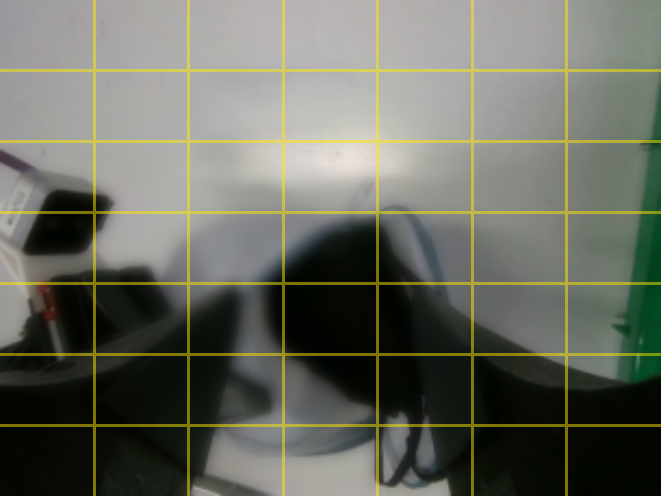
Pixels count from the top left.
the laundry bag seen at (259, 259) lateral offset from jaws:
left 37mm
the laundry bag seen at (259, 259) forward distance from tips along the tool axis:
50mm
